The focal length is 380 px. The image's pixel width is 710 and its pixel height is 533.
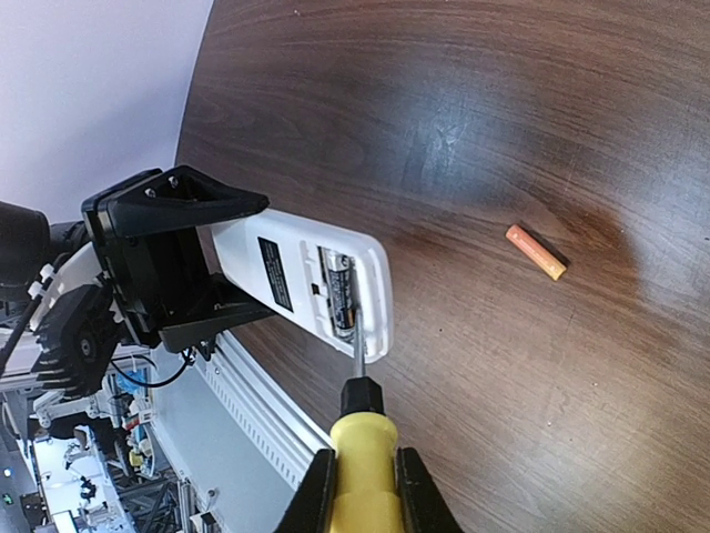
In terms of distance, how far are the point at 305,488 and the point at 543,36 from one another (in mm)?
269

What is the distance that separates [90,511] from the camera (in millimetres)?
2208

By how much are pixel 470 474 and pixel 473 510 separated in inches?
1.44

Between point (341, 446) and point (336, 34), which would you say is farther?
point (336, 34)

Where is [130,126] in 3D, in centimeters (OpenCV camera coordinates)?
(-40.0, -24.0, 54.0)

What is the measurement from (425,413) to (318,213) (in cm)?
20.1

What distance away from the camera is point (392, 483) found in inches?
2.89

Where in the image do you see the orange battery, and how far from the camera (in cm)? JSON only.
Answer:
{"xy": [536, 252], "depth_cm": 21.0}

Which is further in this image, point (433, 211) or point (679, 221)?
point (433, 211)

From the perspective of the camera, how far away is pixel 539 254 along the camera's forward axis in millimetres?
209

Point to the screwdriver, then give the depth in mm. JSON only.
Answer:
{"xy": [361, 444], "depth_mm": 88}

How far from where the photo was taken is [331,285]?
0.497 feet

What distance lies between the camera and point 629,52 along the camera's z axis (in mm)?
161

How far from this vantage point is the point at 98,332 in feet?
0.481

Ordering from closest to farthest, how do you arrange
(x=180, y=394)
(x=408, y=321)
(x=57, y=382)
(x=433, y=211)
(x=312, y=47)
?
(x=57, y=382) → (x=433, y=211) → (x=408, y=321) → (x=312, y=47) → (x=180, y=394)

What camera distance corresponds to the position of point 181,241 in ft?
0.728

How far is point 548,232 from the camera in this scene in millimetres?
212

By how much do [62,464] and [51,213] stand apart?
3426 mm

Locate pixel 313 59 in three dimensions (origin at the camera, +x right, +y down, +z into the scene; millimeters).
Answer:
(-48, -207, 341)
